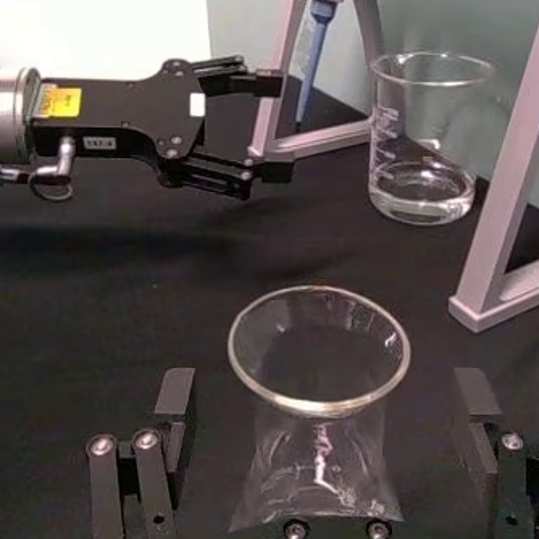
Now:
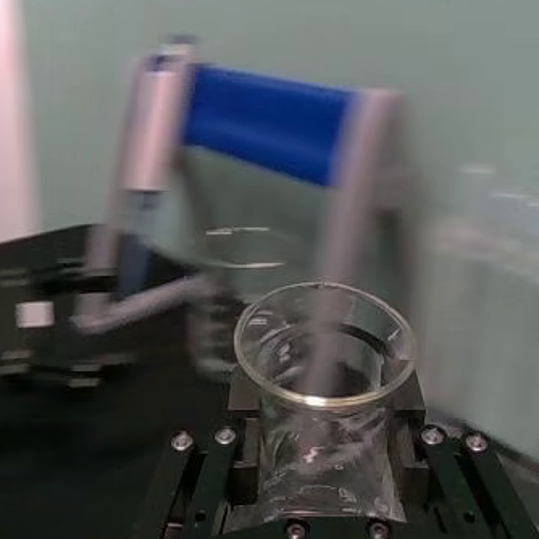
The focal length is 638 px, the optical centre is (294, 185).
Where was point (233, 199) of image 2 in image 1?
[416, 31]
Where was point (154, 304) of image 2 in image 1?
[323, 142]
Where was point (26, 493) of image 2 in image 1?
[183, 296]
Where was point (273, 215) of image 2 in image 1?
[463, 46]
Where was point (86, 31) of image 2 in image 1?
out of view
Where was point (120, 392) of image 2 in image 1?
[283, 219]
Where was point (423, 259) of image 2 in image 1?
out of view
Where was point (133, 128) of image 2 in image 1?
out of view
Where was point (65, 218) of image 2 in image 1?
hidden
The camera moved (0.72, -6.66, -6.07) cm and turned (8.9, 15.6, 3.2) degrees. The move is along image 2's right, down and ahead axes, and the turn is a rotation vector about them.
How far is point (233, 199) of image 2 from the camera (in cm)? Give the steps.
Match in image 1: (416, 31)
Lens distortion: small
Corrected for the turn = (416, 31) rotated by (-8.9, -15.6, -3.2) degrees = (234, 133)
Shift in y = 133 - 199 = -66 px
Pixels from centre = 133 - 185 = -52 px
Depth = (focal length × move down - pixels from centre × move ahead) / shift = (638 × (-6.66) - (-52) × (-6.07)) / (-66) = (-4249.08 - 315.64) / (-66) = -4564.72 / (-66) = 69.2 cm
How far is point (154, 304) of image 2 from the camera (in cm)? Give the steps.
Match in image 1: (323, 142)
Lens distortion: small
Corrected for the turn = (323, 142) rotated by (-8.9, -15.6, -3.2) degrees = (147, 245)
Shift in y = 245 - 304 = -59 px
Pixels from centre = 245 - 185 = 60 px
Depth = (focal length × move down - pixels from centre × move ahead) / shift = (638 × (-6.66) - 60 × (-6.07)) / (-59) = (-4249.08 - (-364.2)) / (-59) = -3884.88 / (-59) = 65.8 cm
